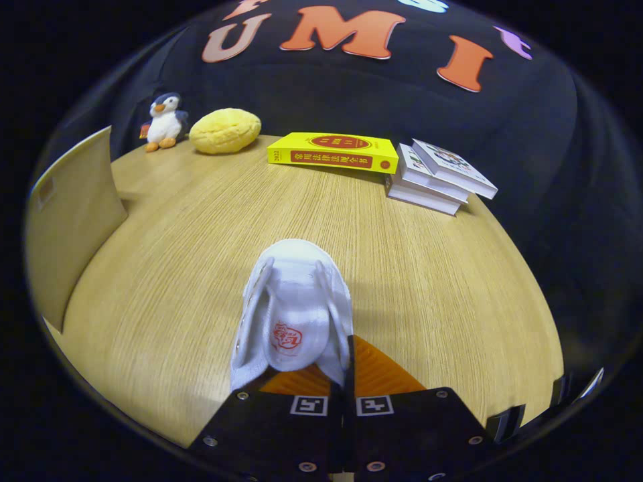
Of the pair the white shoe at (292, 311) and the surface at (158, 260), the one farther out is the surface at (158, 260).
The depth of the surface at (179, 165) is 14.7 inches.
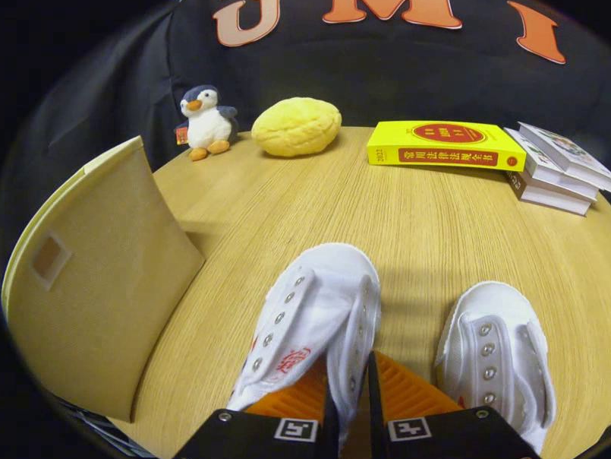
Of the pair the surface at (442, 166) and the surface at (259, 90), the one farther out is the surface at (259, 90).
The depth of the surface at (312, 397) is 3.4 inches.
